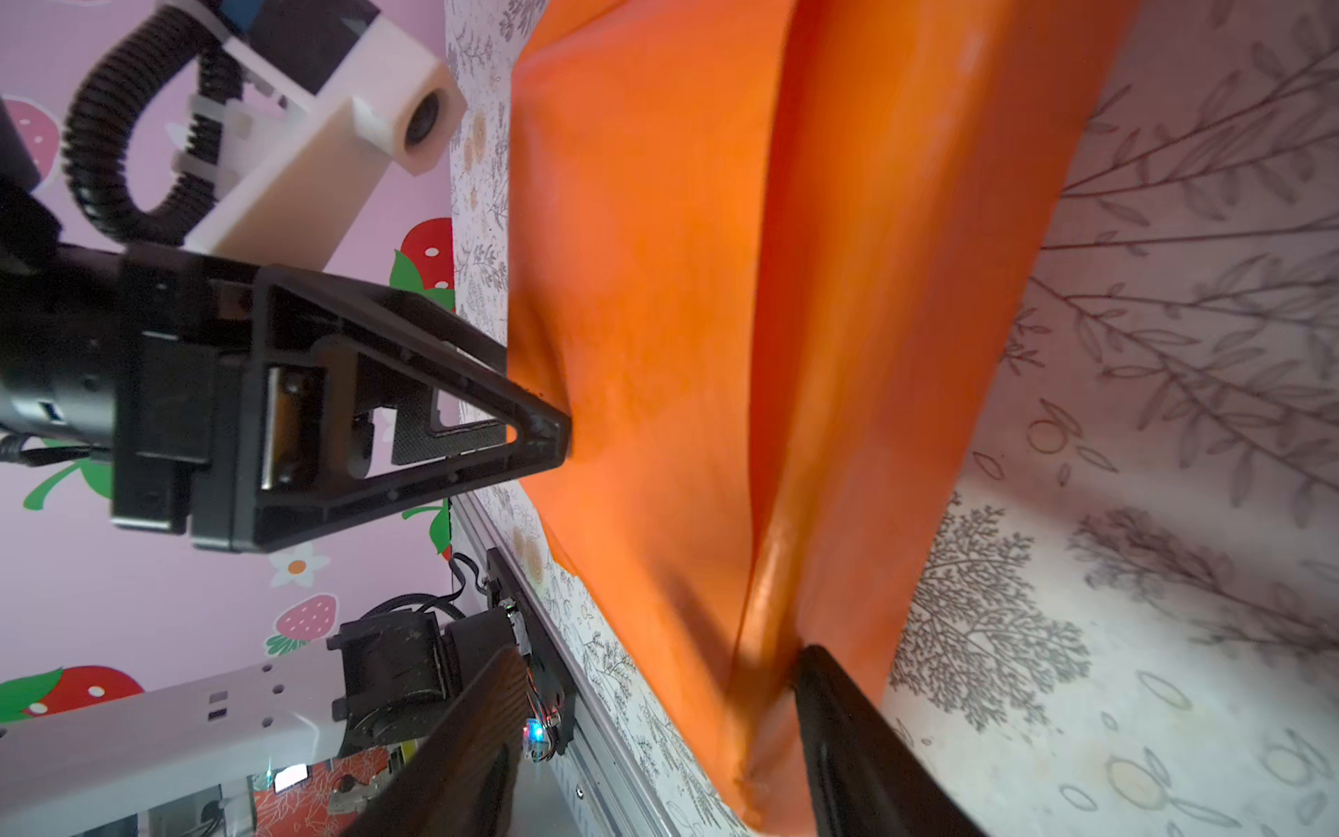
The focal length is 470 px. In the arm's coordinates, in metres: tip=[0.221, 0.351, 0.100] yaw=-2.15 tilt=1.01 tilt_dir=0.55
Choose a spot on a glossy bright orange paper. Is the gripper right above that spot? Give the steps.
Glossy bright orange paper: at (783, 193)
Going straight down, the gripper lands at: (889, 565)
Gap right in the picture ≈ 0.028 m (measured in the arm's xy plane; from this camera angle, the point appears left of the landing spot)
Gap up in the picture ≈ 0.082 m
Picture right, in the arm's axes = (cos(yaw), sin(yaw)) = (cos(-2.15), sin(-2.15)) = (-0.547, -0.837)
Picture up, in the arm's axes = (-sin(yaw), cos(yaw)) = (0.837, -0.547)
Move = gap right * picture right + gap up * picture up = 0.028 * (-0.547, -0.837) + 0.082 * (0.837, -0.547) = (0.053, -0.068) m
New position = tip + move = (0.221, 0.351) + (0.053, -0.068) = (0.274, 0.283) m
Length of the move = sqrt(0.053^2 + (-0.068)^2) = 0.086 m
Lined up (within 0.02 m)? 0.086 >= 0.02, so no
